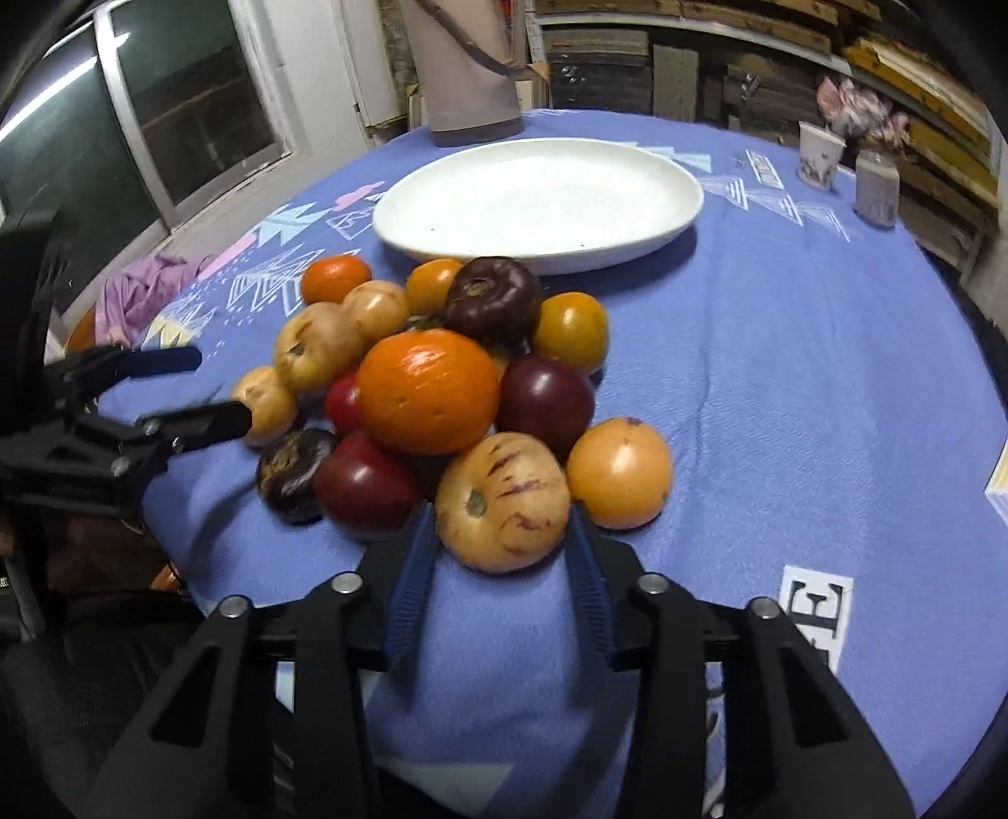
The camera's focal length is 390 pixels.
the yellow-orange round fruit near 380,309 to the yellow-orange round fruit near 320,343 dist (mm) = 42
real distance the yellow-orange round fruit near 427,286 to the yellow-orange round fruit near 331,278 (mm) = 68
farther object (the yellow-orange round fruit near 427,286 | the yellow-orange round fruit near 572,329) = yellow-orange round fruit near 427,286
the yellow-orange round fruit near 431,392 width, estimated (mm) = 45
